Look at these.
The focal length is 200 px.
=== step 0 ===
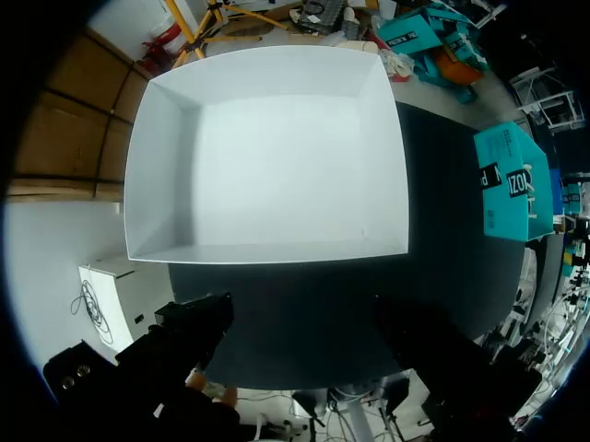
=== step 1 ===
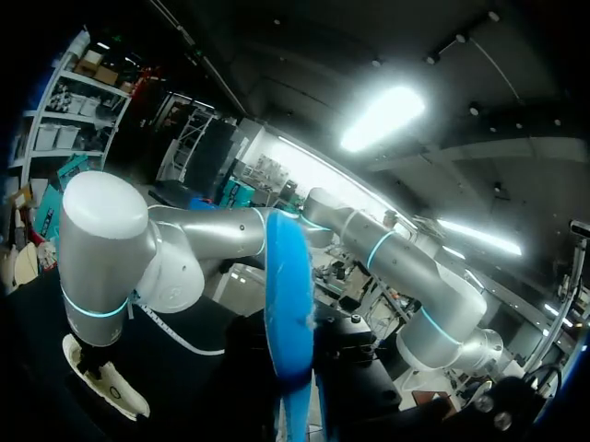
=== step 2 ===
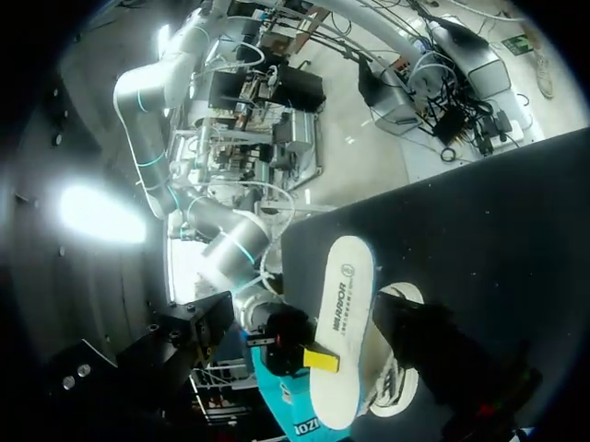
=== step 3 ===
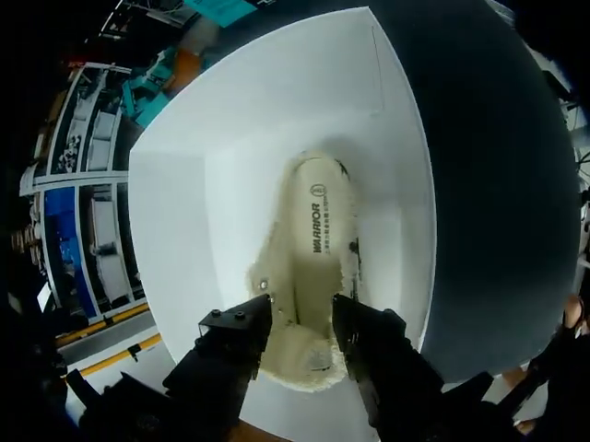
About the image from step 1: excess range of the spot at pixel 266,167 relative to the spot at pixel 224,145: 227.2 centimeters.
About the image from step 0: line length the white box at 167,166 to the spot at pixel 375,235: 39.9 centimeters.
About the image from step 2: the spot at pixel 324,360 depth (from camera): 16.7 centimeters.
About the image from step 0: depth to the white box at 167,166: 30.6 centimeters.
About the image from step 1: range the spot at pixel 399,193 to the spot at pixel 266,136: 311.7 centimeters.
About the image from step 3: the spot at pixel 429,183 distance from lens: 17.7 centimeters.
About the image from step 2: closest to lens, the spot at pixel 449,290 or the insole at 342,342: The insole at 342,342.
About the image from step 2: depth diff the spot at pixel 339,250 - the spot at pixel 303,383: -15.6 centimeters.
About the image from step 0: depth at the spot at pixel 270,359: 34.6 centimeters.
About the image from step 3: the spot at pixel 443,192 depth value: 16.7 centimeters.
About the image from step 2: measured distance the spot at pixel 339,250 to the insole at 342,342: 9.8 centimeters.
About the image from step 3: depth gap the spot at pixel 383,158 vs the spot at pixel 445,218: 3.7 centimeters.
